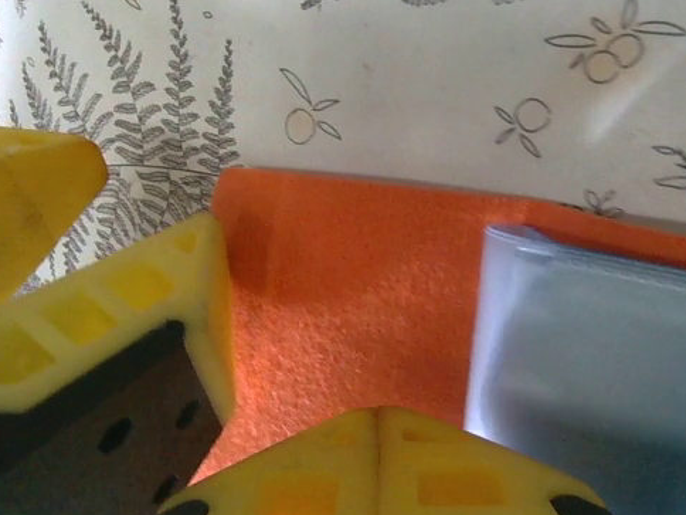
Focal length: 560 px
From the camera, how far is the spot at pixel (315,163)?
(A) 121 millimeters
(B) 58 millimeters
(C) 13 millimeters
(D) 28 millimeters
A
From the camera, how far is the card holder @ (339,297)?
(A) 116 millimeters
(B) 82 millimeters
A
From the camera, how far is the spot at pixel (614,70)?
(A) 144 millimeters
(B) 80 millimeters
B
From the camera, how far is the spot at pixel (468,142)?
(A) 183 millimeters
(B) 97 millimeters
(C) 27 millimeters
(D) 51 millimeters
B
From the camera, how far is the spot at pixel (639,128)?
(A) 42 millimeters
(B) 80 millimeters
B
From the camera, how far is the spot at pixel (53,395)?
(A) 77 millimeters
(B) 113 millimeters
A
